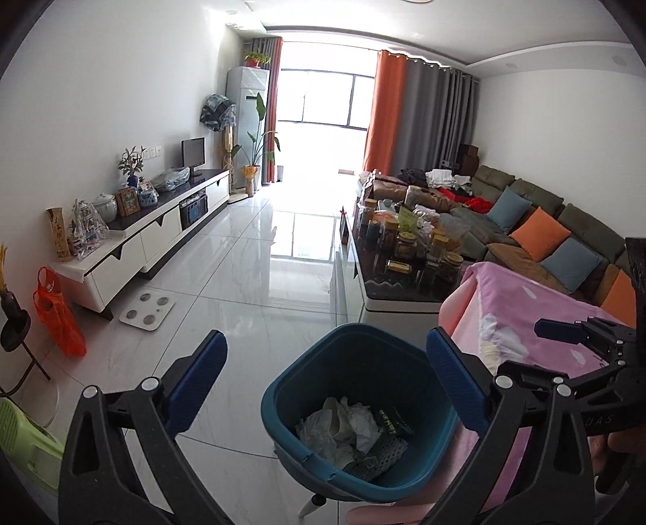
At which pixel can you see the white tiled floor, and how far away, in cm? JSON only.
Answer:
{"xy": [250, 283], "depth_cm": 148.8}

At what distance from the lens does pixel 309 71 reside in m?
3.195

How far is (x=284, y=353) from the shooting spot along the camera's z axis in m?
1.043

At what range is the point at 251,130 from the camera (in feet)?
9.212

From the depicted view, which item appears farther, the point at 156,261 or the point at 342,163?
the point at 342,163

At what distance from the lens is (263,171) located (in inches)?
134.09

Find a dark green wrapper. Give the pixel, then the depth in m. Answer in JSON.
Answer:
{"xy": [389, 416], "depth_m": 0.308}

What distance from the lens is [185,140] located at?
190.5 cm

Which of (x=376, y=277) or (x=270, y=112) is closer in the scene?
(x=376, y=277)

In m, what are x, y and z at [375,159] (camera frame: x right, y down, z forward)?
(0.733, -1.521, 3.465)

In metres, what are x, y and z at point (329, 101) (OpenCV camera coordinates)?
(0.053, -2.613, 3.481)

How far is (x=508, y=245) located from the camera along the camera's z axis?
5.037 feet

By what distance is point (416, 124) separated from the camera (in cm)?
317.4

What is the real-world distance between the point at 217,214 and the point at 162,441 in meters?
2.698

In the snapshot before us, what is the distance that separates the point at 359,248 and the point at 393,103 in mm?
3019

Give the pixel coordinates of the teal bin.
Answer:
[283,408]

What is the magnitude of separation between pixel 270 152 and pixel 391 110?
1877 millimetres

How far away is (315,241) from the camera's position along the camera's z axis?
211.0cm

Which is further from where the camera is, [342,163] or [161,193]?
[342,163]

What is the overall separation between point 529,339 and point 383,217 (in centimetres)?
111.4
